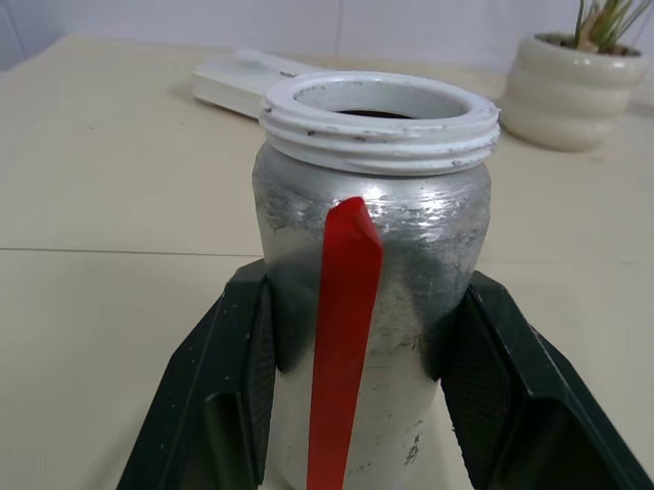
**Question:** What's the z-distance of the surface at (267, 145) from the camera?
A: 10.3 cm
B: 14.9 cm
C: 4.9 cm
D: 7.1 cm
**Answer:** D

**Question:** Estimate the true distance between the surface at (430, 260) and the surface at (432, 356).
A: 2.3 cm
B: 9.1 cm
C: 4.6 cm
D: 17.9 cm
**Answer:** A

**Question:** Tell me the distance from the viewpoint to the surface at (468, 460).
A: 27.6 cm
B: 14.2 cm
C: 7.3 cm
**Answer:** C

